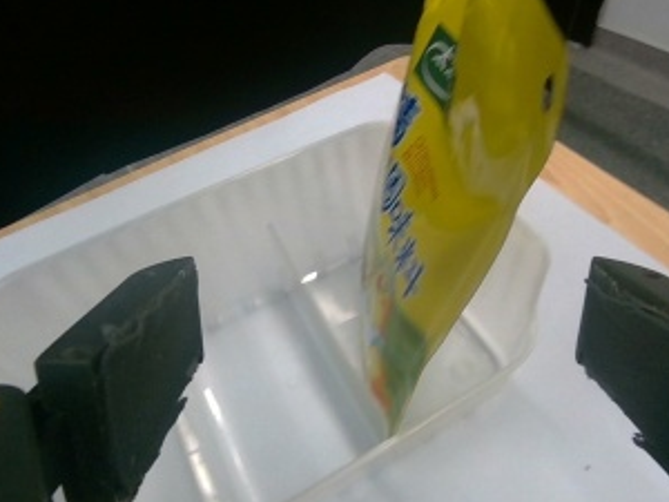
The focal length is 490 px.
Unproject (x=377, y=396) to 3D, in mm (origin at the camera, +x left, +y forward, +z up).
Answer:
(-18, 203, -61)

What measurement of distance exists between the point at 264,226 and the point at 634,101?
1548 mm

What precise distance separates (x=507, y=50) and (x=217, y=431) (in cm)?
23.5

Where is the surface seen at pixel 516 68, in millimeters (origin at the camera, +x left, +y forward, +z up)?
(-38, 100, 38)

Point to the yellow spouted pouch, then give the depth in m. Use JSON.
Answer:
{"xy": [462, 179], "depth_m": 0.131}

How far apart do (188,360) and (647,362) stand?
7.8cm

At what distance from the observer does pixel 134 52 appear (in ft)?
3.602

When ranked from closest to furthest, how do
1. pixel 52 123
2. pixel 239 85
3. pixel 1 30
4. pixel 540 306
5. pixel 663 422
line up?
pixel 663 422 < pixel 540 306 < pixel 1 30 < pixel 52 123 < pixel 239 85

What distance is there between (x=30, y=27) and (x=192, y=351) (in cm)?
113.5

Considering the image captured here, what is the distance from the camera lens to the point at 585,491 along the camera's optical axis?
0.220 metres

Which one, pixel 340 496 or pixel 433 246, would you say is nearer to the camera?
pixel 433 246

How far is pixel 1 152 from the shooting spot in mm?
1097

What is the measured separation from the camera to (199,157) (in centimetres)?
42.7

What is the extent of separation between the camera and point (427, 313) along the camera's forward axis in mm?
155

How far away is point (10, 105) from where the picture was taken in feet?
3.401

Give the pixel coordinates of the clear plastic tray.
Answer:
(79,291)

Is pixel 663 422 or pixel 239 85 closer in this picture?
pixel 663 422

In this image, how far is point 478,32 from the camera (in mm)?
114

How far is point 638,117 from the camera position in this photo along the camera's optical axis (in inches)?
54.36
